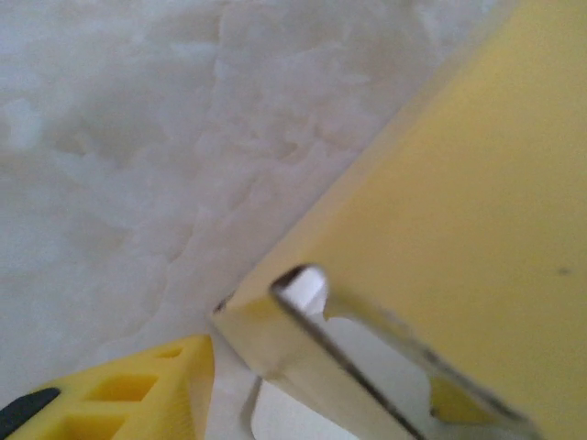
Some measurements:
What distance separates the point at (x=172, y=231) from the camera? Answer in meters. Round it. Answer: about 0.16 m
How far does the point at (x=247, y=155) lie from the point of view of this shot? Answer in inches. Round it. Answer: about 7 in
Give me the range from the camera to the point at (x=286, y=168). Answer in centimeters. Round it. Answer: about 19 cm
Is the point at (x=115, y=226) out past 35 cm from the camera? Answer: nope
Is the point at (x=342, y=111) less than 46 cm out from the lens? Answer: yep
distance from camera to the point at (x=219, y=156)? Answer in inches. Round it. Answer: about 7 in
